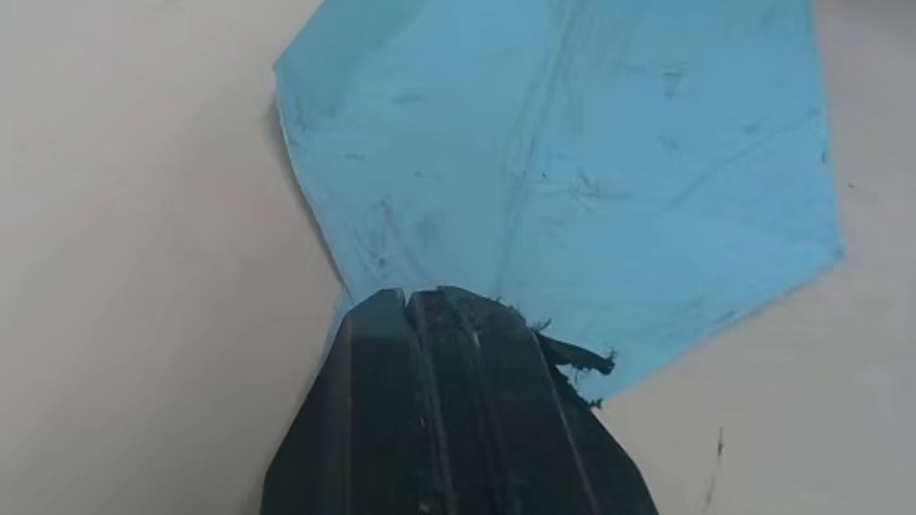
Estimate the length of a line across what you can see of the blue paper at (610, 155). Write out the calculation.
Actual size ≈ 8.9 cm
Endpoints: (314, 17), (833, 259)
Size in the image = √((833 − 314)² + (259 − 17)²) = 573 px
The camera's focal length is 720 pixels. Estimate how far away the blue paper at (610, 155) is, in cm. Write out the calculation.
Distance = focal length × actual size ÷ size in the image = 720 × 8.9 ÷ 573 = 11.2 cm
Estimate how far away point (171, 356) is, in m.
0.093
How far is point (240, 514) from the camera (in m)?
0.082
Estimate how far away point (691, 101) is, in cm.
12.0
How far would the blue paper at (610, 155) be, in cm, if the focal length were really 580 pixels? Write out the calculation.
Distance = focal length × actual size ÷ size in the image = 580 × 8.9 ÷ 573 = 9.0 cm
